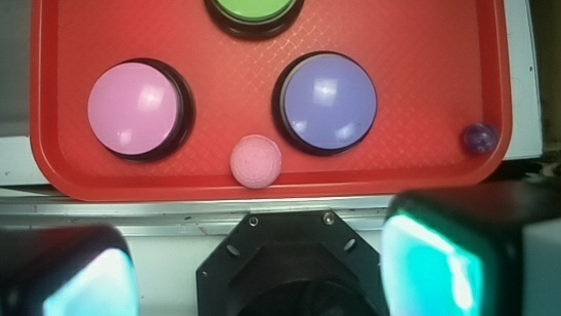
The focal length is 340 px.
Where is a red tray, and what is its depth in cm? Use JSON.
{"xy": [412, 25], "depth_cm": 29.2}
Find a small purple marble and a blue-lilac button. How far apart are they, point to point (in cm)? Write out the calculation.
Small purple marble: at (477, 139), depth ≈ 27.6 cm
Blue-lilac button: at (325, 102), depth ≈ 25.6 cm
Difference in the image plane ≈ 13.7 cm
Depth difference = 27.6 - 25.6 = 2.0 cm
Distance = sqrt(difference in the image plane^2 + depth difference^2) = sqrt(13.7^2 + 2.0^2) = 13.8 cm
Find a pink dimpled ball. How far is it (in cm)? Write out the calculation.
Position in the image: (255, 160)
Opposite edges: (255, 134), (255, 188)
Apparent size = 188 - 134 = 54 px
Real size ≈ 4.1 cm
Depth = focal length * real size / apparent size = 340 * 4.1 / 54 = 25.8 cm
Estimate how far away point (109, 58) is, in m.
0.287
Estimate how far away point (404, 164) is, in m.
0.286
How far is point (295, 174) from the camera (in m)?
0.283
